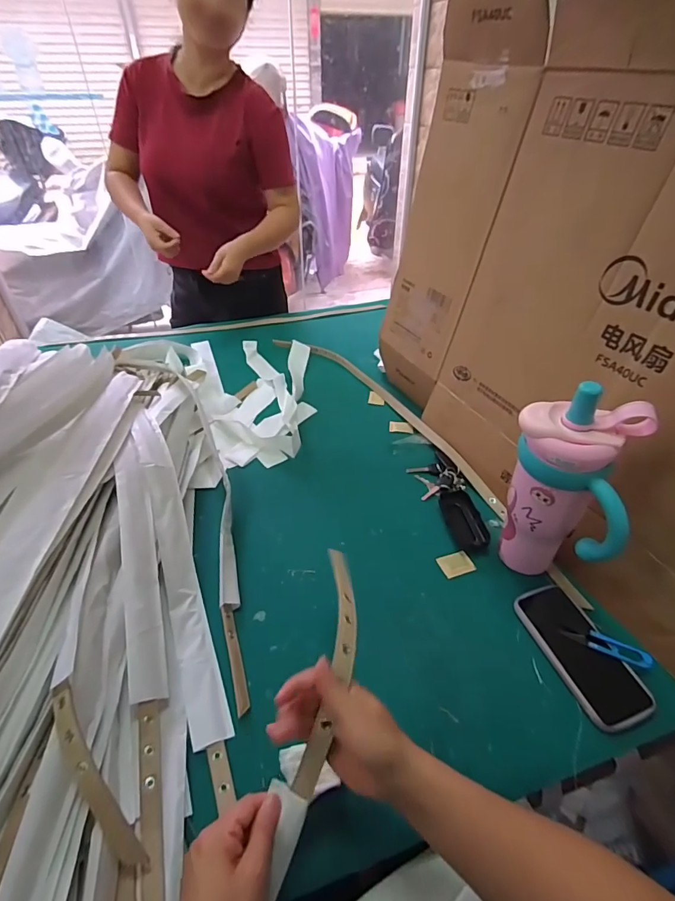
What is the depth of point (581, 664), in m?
0.542
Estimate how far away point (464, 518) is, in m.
0.700
